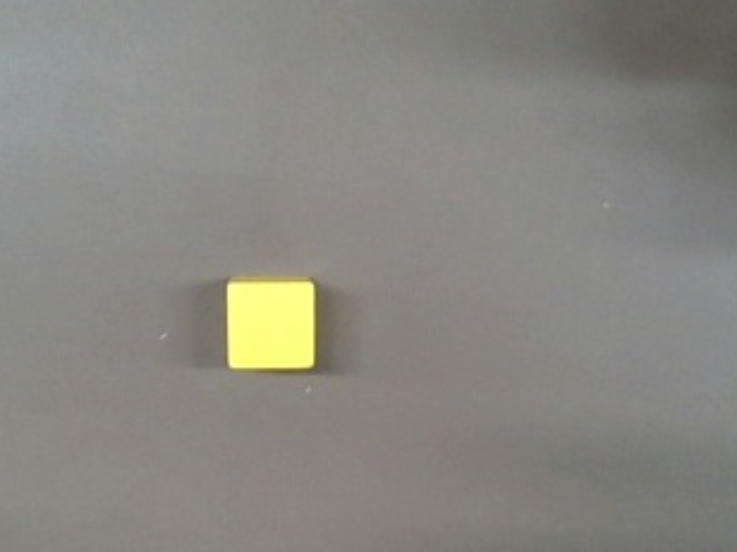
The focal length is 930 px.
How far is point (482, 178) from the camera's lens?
58.0 centimetres

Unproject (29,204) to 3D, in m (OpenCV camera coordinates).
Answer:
(-0.209, -0.045, 0.559)

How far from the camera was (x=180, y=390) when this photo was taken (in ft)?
1.89

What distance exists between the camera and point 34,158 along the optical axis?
1.826ft

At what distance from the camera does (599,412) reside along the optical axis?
0.60 meters

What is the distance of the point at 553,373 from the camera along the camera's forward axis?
59.2 centimetres

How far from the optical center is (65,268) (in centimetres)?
56.3

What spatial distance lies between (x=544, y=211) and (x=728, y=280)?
0.404ft

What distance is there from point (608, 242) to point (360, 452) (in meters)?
0.20

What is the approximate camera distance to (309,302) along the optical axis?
52.8 cm

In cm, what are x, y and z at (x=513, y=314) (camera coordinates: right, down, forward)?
(8.9, 2.4, 58.7)

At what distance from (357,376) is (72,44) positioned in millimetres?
268

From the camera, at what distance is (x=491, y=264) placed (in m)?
0.58

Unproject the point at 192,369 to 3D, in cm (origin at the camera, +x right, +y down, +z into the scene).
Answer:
(-11.1, 5.9, 57.4)

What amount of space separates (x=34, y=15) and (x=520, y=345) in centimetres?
36.0

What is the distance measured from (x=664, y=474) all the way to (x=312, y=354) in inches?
9.64

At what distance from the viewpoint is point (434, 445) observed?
59.0 cm

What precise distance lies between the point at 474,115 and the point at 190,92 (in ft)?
0.57
